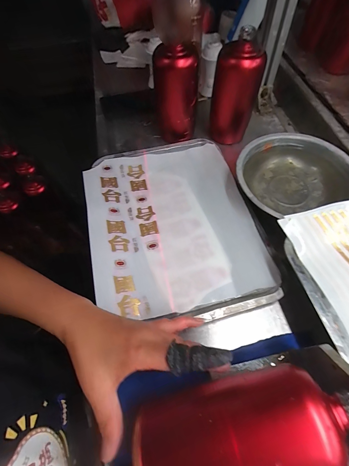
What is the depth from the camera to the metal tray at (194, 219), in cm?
39.9
